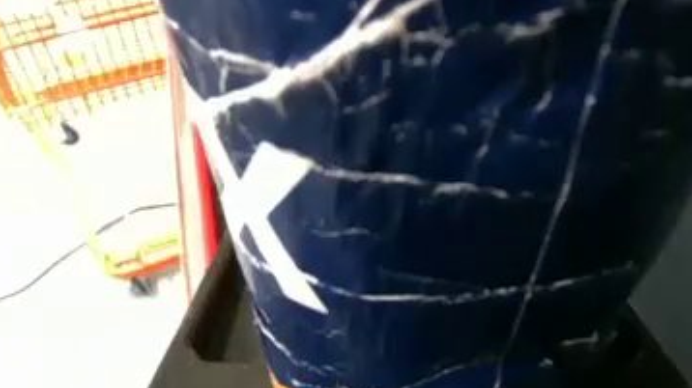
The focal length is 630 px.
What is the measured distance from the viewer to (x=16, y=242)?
4.595 feet

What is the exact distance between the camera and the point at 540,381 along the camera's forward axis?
0.069 metres

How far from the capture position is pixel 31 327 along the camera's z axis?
4.141 feet

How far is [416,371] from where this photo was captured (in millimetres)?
64

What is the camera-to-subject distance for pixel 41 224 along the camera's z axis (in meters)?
1.419

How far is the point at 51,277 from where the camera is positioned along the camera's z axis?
133.8 centimetres

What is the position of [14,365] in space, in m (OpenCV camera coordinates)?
(-0.635, 0.331, 1.210)

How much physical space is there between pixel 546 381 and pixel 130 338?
1321mm

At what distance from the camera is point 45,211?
1435 millimetres

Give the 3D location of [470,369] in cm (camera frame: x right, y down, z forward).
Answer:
(1.3, 1.8, 6.5)

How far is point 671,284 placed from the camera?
256 millimetres

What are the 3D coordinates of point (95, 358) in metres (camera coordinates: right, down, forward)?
(-0.485, 0.320, 1.227)

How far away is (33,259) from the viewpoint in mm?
1370
